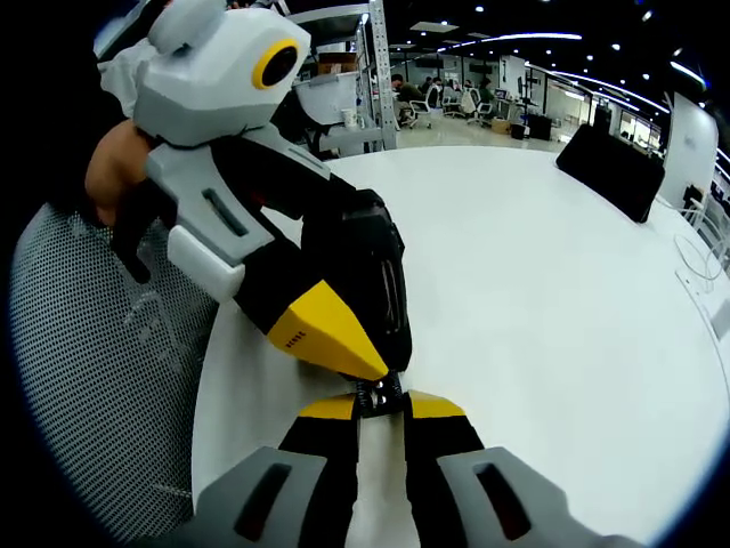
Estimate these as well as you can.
**Question:** Estimate how far from the lens the spot at pixel (x=167, y=275) is. Use centimetres.
**Answer:** 16.4

**Question:** How far off is the spot at pixel (x=475, y=236) from whoever took this picture, in centimetres?
**Answer:** 21.1

**Question:** Camera-to-spot at pixel (x=278, y=89) range, in centimetres?
**Answer:** 9.2

**Question:** For this image, is the camera closer to the spot at pixel (x=432, y=153) or not, when compared with the spot at pixel (x=545, y=250)?
**Answer:** No

**Question:** Where along the depth axis is the spot at pixel (x=428, y=413), counting from the camera, in centimetres?
**Answer:** 8.2

**Question:** From this vantage point, how far off is the spot at pixel (x=471, y=106), in centimetres?
**Answer:** 341.7

**Question:** Give me the direct distance from the spot at pixel (x=428, y=413) to the spot at pixel (x=475, y=236). Use centimetres.
**Answer:** 17.5

